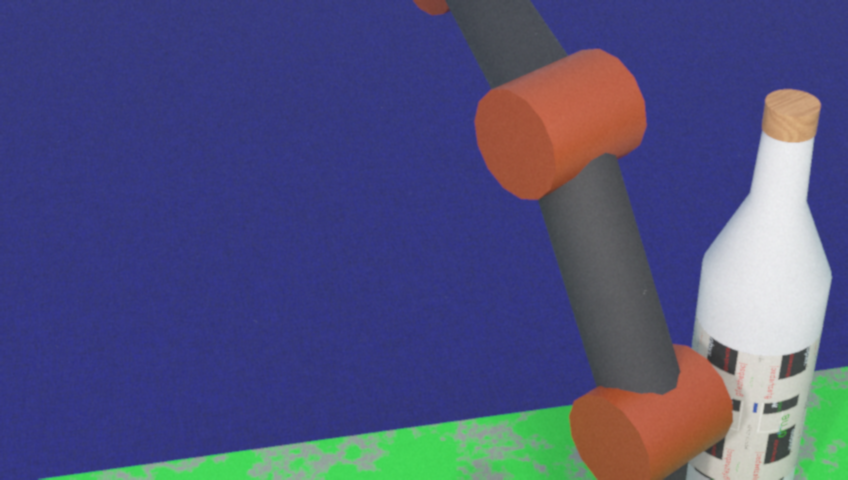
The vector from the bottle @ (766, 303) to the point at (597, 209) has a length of one hundred twenty-four millimetres.
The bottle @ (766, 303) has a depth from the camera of eight hundred fifty-six millimetres.
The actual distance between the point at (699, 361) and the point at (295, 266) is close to one thousand five hundred forty-nine millimetres.
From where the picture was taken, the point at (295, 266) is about two thousand three hundred sixty-four millimetres away.
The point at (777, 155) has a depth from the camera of eight hundred twenty-five millimetres.
